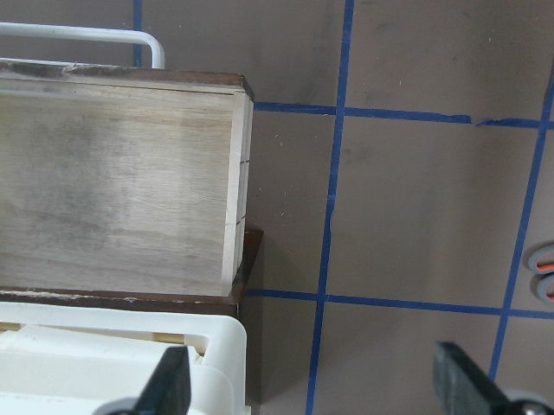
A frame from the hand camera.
1. Compute the depth of the white handle in camera coordinates. Use mm. Answer in a sentence.
I'd estimate 334 mm.
2. Does the white handle sit on the left-hand side of the gripper in this picture? Reply YES or NO.
YES
